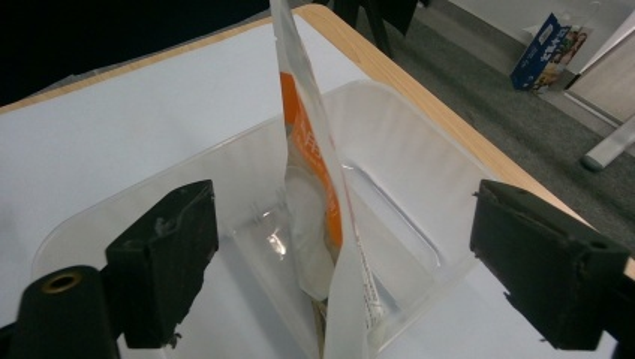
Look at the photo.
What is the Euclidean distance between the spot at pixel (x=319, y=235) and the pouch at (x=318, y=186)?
2.7cm or so.
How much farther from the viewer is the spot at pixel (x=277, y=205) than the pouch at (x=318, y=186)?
Roughly 9.2cm farther from the camera.
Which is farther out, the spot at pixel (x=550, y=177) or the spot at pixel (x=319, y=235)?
Farther: the spot at pixel (x=550, y=177)
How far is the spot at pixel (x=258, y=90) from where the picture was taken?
35.3cm or so.
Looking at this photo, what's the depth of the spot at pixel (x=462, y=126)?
I'd estimate 36.7cm.
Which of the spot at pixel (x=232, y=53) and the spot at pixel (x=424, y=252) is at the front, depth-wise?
The spot at pixel (x=424, y=252), by the look of it.
